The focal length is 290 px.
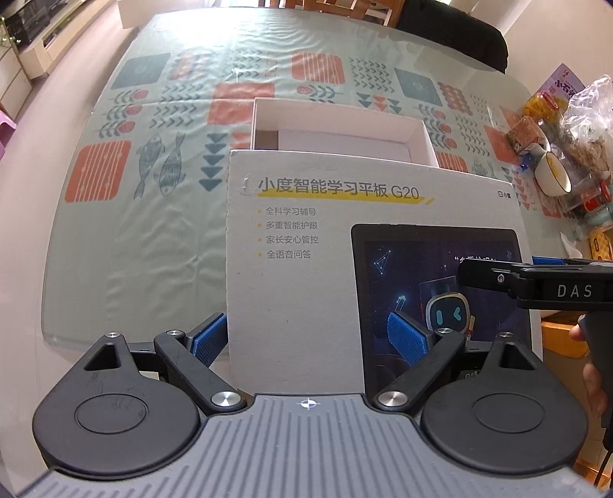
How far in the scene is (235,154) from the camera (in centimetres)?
16.8

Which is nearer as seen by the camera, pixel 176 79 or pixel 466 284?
pixel 466 284

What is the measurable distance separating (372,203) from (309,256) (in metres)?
0.055

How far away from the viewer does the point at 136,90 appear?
34.2cm

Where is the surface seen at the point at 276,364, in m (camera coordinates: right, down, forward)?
(-0.018, 0.063, 0.143)

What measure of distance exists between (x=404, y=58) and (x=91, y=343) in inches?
28.94

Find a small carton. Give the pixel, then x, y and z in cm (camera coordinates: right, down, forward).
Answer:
(526,133), at (45.7, -23.9, 43.6)

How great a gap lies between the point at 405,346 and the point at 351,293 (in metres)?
0.049

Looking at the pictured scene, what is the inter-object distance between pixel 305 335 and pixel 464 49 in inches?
37.64

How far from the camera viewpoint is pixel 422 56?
1.722ft

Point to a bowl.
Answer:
(552, 174)

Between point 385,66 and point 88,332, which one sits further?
point 385,66

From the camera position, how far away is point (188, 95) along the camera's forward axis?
35.6cm

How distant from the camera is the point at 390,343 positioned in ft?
0.518

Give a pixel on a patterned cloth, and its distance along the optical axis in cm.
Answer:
[153, 160], 31.3 cm

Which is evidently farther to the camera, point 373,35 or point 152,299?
point 373,35

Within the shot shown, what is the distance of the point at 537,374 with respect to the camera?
5.6 centimetres

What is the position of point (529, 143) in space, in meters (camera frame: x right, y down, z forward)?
(0.461, -0.218, 0.438)

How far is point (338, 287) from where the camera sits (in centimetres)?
16.1

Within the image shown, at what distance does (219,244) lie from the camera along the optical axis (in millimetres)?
299

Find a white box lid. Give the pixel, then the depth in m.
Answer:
[306,275], 0.159 m
